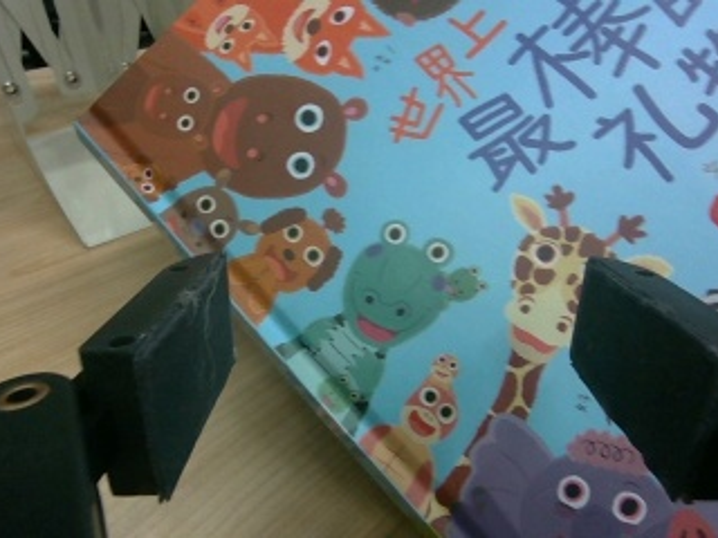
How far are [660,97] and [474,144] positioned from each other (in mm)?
57

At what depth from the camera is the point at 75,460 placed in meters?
0.051

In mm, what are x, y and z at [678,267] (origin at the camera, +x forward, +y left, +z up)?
(141, -93, 0)

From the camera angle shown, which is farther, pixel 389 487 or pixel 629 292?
pixel 389 487

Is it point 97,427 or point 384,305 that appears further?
point 384,305

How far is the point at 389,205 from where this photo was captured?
158mm

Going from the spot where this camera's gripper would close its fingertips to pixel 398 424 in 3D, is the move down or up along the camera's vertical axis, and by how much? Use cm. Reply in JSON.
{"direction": "down", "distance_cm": 4.0}

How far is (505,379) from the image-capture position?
0.472 feet

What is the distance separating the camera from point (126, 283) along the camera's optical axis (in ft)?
0.807

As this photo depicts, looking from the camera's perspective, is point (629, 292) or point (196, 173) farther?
point (196, 173)

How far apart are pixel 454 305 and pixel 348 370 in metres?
0.039

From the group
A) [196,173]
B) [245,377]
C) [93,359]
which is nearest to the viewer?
[93,359]

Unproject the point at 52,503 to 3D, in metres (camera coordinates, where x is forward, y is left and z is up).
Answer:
(0.046, 0.029, -0.023)

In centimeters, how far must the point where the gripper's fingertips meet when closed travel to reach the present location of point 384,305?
4.0

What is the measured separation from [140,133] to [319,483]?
144mm

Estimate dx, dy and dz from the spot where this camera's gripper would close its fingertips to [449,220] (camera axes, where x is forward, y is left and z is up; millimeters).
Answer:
(40, -19, 23)

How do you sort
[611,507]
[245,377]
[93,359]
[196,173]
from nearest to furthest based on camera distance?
1. [93,359]
2. [611,507]
3. [196,173]
4. [245,377]

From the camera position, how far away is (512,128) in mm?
155

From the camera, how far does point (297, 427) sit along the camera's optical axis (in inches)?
7.59

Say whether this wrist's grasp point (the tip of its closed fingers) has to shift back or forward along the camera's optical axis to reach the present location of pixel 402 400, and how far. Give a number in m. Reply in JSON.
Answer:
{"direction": "forward", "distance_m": 0.036}

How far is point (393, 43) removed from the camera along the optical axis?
6.54 inches

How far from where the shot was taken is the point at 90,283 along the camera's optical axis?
9.62 inches

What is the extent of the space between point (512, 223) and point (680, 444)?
0.305 feet

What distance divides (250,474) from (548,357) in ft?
0.373

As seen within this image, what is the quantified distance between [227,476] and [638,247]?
158 millimetres

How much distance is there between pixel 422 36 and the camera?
165 millimetres

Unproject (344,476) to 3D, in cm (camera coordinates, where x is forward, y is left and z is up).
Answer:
(18.1, 0.5, -7.7)
